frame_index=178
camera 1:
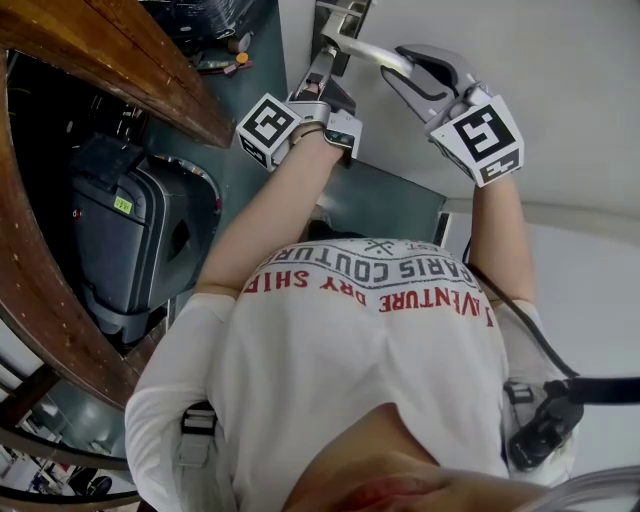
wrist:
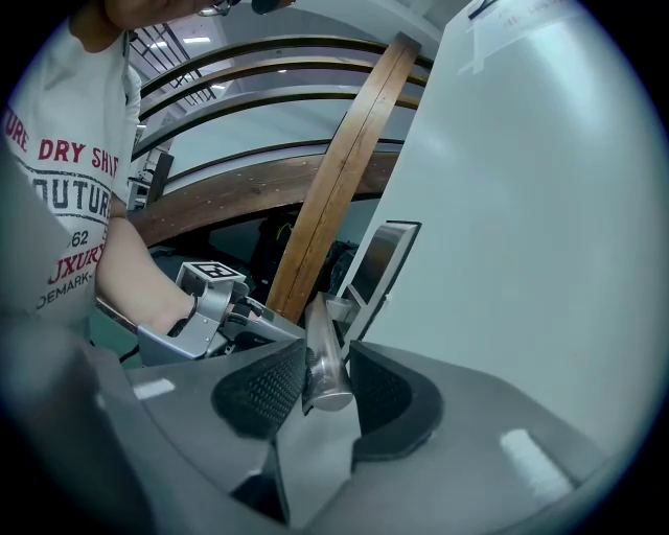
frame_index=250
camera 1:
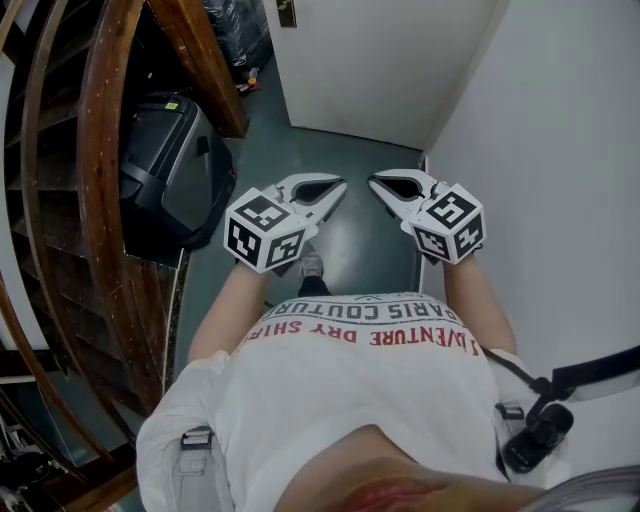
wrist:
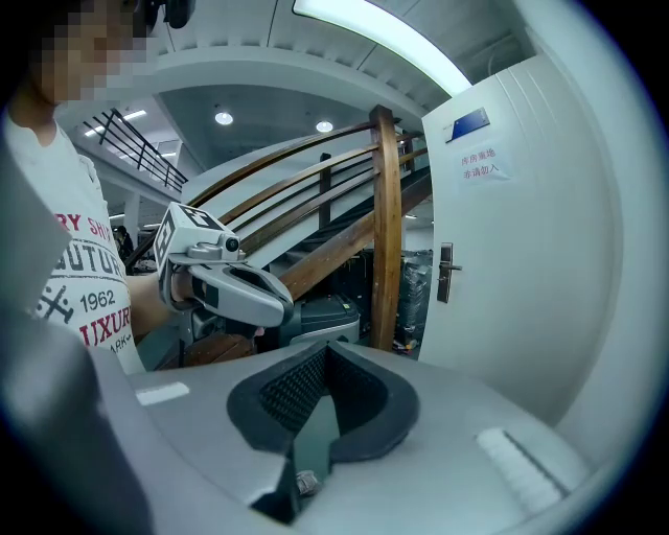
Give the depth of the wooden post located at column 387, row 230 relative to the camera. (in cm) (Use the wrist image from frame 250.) 112.1
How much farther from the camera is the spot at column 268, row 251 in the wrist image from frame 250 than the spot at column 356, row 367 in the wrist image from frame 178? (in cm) 213.2
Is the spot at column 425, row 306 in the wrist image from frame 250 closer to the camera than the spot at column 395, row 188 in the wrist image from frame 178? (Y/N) N.
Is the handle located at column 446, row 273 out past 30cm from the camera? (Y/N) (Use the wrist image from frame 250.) Y.
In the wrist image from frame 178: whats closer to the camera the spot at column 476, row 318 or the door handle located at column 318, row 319 spot at column 476, row 318
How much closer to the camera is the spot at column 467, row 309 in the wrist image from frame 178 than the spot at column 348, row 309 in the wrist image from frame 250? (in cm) 99.7
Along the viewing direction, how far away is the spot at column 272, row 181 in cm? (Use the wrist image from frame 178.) 61.5
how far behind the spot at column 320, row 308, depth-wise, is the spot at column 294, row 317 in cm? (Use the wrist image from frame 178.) 49.9
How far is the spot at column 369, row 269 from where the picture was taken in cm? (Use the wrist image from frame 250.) 174.5
